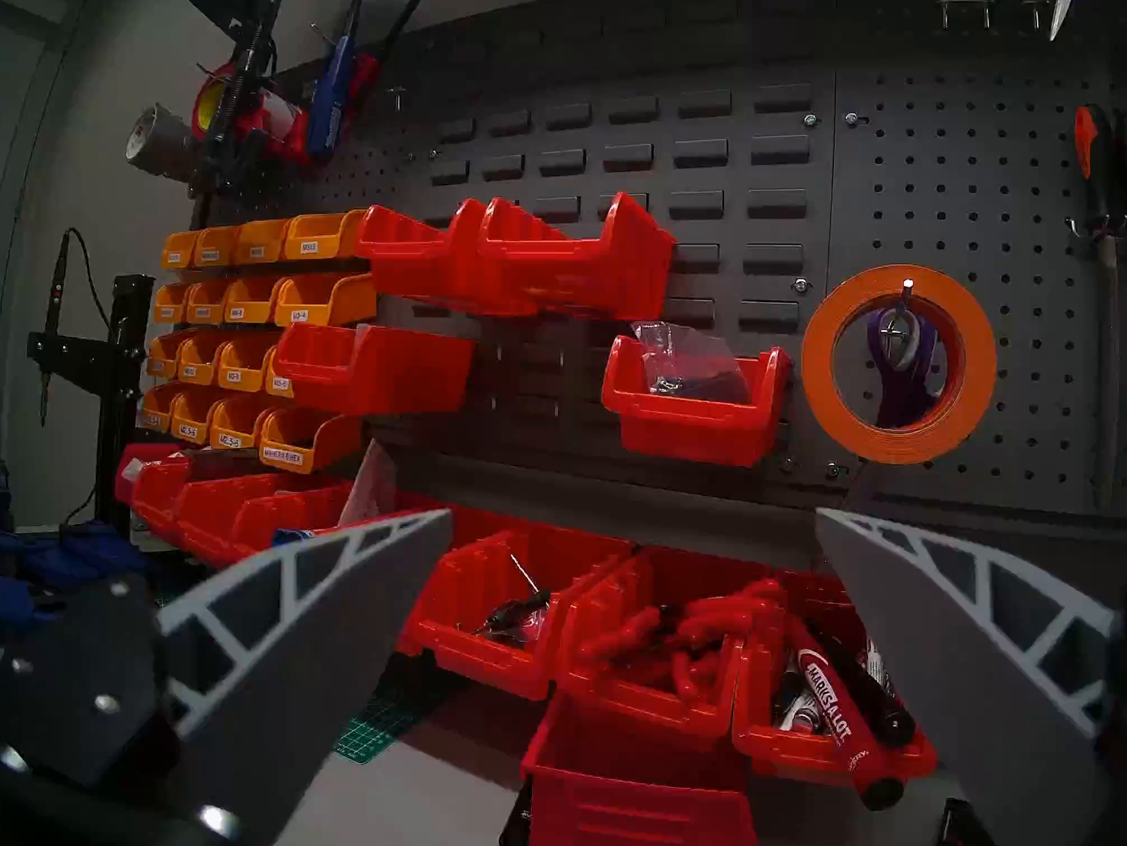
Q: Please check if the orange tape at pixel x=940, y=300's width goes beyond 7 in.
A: no
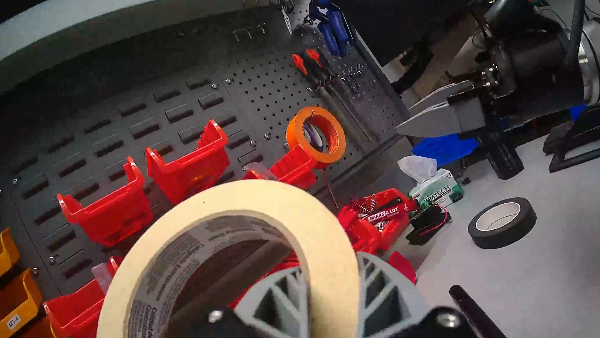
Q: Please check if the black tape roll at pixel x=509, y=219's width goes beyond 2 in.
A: yes
